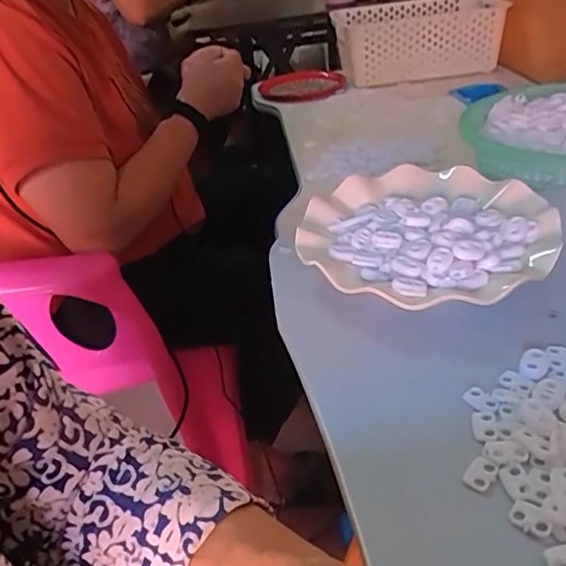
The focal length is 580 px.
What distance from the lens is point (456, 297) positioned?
0.362 metres

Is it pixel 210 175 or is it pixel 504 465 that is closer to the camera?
pixel 504 465

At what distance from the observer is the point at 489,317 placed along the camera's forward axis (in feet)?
1.143

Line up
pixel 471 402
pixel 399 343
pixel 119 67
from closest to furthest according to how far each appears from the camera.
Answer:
1. pixel 471 402
2. pixel 399 343
3. pixel 119 67

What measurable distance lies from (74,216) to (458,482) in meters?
0.575

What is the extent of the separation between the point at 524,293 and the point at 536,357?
0.162ft

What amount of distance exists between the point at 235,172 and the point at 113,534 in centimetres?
88.2

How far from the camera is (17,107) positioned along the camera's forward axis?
641 mm

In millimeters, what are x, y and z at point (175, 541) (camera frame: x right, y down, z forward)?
(-46, 111, 248)

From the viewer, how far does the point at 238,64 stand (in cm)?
83.8

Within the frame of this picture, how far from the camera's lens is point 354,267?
405mm

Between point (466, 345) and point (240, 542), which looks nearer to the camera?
point (240, 542)

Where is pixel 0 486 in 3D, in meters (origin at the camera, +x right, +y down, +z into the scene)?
(-0.130, 0.094, 0.267)

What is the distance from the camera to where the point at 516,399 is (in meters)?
0.310

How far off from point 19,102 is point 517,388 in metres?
0.589

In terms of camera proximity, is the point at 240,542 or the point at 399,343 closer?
the point at 240,542

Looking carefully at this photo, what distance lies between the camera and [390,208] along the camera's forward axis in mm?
460

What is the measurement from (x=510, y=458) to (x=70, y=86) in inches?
24.49

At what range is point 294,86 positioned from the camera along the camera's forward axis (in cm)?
120.4

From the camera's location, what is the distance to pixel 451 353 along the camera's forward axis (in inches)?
13.38

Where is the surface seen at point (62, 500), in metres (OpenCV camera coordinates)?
(-0.106, 0.105, 0.279)

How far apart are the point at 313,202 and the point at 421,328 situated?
0.521ft

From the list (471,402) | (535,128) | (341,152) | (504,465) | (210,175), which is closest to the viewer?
(504,465)
